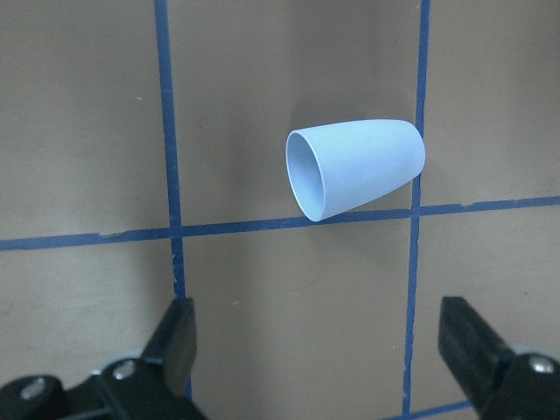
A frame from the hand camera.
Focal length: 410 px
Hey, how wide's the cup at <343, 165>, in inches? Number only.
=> 2.7
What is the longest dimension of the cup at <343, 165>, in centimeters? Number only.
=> 11.9
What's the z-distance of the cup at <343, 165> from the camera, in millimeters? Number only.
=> 318
